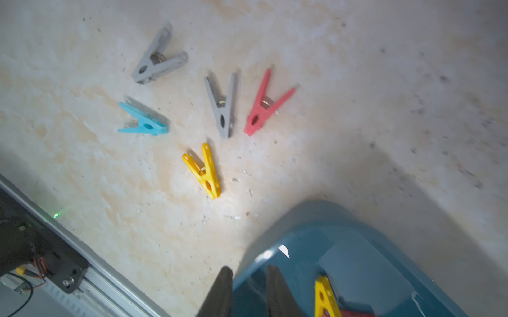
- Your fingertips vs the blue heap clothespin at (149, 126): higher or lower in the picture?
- Lower.
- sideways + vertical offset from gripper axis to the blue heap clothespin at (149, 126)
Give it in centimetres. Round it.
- 11 centimetres to the left, then 4 centimetres up.
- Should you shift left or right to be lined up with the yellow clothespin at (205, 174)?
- Left.
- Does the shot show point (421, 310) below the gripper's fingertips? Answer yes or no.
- Yes.
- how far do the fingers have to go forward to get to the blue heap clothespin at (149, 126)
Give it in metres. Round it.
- 0.13 metres.
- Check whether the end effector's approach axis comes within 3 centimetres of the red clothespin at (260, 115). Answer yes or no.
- No.
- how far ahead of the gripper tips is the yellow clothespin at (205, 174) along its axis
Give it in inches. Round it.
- 4 inches.
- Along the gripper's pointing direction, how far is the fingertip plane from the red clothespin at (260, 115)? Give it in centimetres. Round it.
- 11 centimetres.
